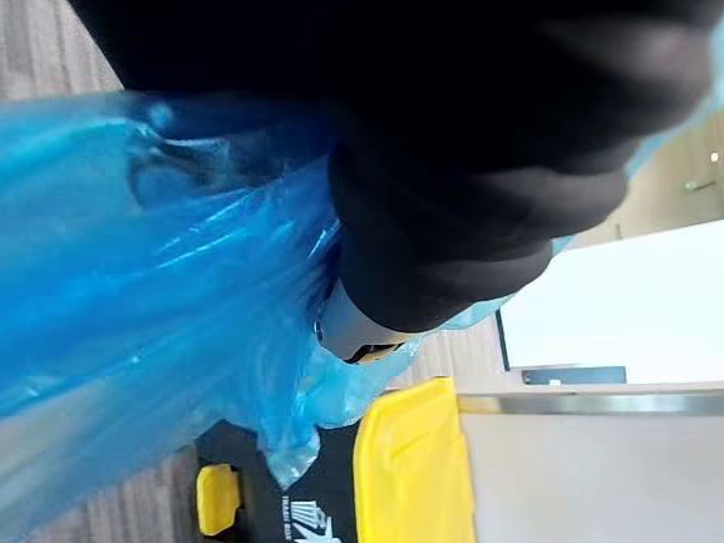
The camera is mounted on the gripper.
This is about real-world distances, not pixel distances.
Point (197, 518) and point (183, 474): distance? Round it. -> 0.09 m
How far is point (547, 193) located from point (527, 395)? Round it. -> 0.72 m
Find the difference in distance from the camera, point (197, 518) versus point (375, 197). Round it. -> 0.58 m
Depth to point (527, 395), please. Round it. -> 0.69 m
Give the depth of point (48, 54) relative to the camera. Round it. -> 0.58 m
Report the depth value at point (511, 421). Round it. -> 0.70 m
